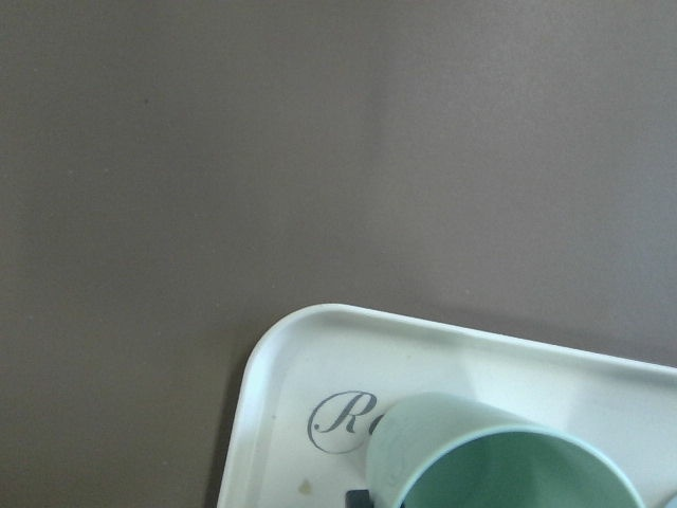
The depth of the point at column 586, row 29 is 25.7 cm.
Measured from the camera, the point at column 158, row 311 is 23.7 cm away.
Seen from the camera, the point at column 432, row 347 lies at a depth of 24.6 cm.
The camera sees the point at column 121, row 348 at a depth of 23.5 cm.
